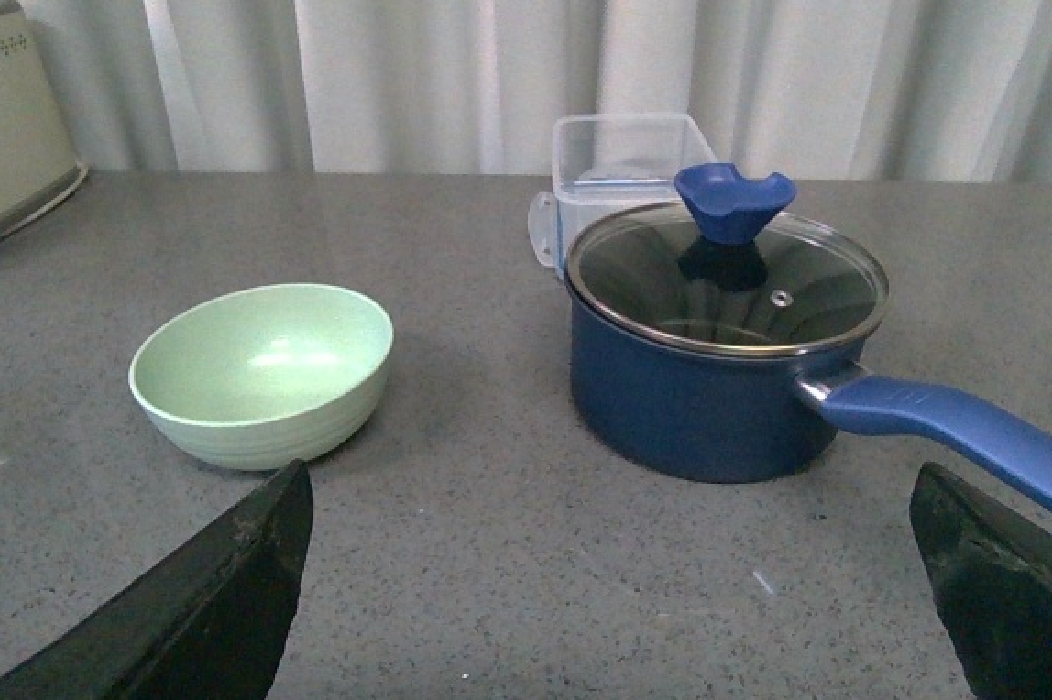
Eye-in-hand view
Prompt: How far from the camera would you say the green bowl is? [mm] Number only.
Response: 434

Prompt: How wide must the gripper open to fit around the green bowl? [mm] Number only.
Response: 126

